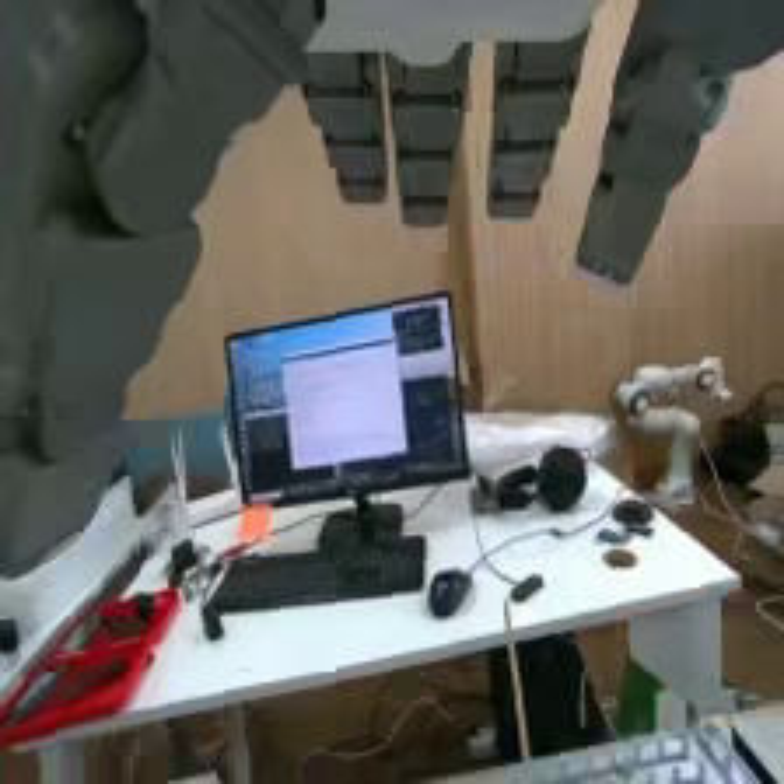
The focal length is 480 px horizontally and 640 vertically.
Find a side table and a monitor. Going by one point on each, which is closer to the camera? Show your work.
Side table: pixel (281, 656), depth ≈ 81.3 cm
Monitor: pixel (351, 393), depth ≈ 112.1 cm
Depths: 81.3 < 112.1
Closer: side table
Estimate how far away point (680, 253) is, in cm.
277.6
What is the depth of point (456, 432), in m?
1.09
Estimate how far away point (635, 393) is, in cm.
250.4
